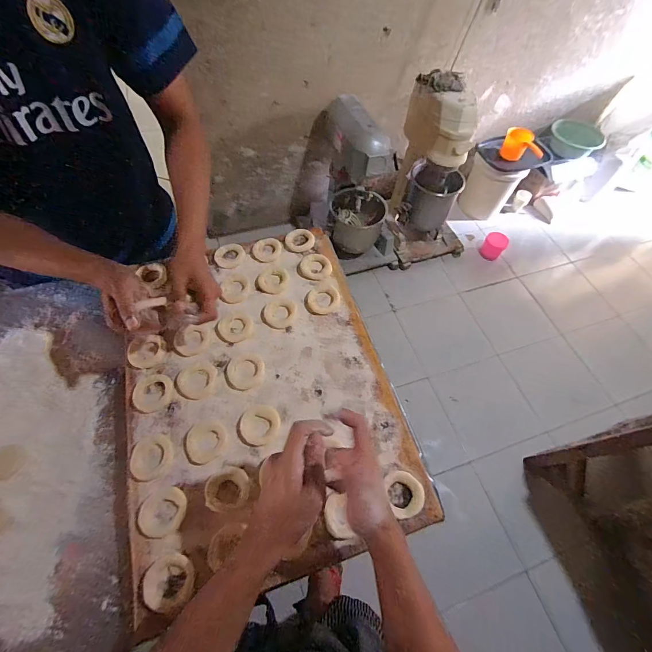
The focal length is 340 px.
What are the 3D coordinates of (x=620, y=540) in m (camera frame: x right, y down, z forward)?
(1.039, 0.757, 1.187)

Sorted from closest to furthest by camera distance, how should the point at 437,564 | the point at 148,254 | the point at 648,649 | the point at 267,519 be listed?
the point at 267,519 < the point at 148,254 < the point at 648,649 < the point at 437,564

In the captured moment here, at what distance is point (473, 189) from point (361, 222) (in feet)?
2.78

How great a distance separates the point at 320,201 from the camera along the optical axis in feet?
6.15

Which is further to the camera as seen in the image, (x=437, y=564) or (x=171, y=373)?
(x=437, y=564)

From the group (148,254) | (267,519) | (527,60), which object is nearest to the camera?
(267,519)

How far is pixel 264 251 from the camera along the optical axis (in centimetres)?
71.4

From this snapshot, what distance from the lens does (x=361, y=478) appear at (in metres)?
0.34

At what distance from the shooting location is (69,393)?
57.5 centimetres

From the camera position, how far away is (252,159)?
1.68 meters

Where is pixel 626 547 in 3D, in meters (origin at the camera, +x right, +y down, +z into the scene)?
(1.049, 0.772, 1.173)

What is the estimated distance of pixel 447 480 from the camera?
1.54m

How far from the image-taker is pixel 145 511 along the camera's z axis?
46.4cm

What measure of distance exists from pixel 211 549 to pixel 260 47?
5.564 ft

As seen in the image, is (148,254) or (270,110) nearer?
(148,254)

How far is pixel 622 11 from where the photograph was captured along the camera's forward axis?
1.62 metres

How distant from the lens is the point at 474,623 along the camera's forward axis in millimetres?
1379

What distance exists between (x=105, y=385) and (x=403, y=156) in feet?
5.99

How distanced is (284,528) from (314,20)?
1.74 metres

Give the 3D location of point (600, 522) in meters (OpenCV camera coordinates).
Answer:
(1.005, 0.718, 1.232)

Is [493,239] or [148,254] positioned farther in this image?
[493,239]

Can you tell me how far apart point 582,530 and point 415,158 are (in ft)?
5.84

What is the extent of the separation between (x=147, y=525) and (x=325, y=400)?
0.30m
